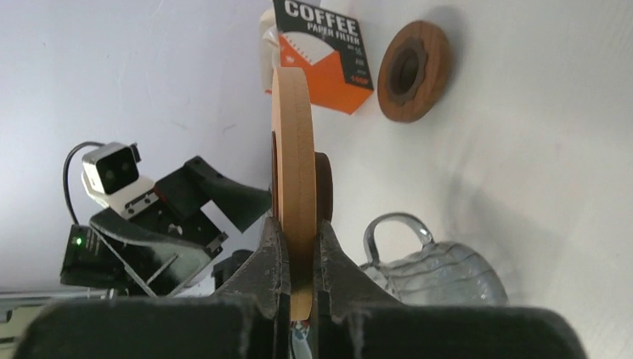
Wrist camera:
> Estimate how far from the lens the surface at (x=64, y=78) is. I need it in mm.
It's about 638 mm away.
> Estimate how far from the lens the surface at (x=32, y=151) is. I need it in mm.
It's about 667 mm away.
> Estimate how far from the lens the surface at (x=413, y=196) is. I need it in mm.
It's about 385 mm away.
> Estimate how far from the lens the surface at (x=354, y=14) is. I need it in mm.
It's about 541 mm away.
> Estimate how far from the lens the surface at (x=32, y=99) is. I need it in mm.
It's about 633 mm away.
> Estimate how far from the lens the surface at (x=30, y=10) is. I need it in mm.
It's about 584 mm away.
> Depth to the surface at (x=574, y=127), please. I need it in mm.
Looks like 240 mm.
> So how far is the surface at (x=32, y=99) from the surface at (x=354, y=14), in mm?
Best guess: 576 mm.
